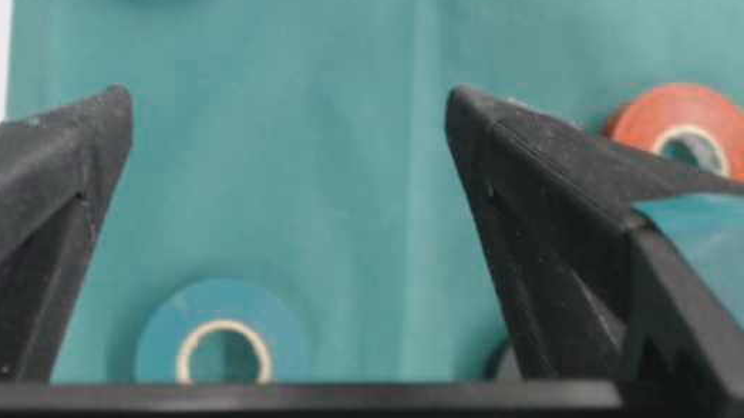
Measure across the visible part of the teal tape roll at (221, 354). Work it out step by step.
Physical size ≈ 6.5 cm
Edges: (142, 330), (302, 330)
Size in the image = 302 − 142 = 160 px
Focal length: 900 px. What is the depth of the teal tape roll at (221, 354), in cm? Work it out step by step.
Depth = focal length × physical size ÷ size in the image = 900 × 6.5 ÷ 160 = 36.6 cm
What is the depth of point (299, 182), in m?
0.406
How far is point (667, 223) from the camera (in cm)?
9.4
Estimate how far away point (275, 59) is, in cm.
41.8
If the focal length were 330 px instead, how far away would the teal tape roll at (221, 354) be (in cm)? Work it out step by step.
Depth = focal length × physical size ÷ size in the image = 330 × 6.5 ÷ 160 = 13.4 cm
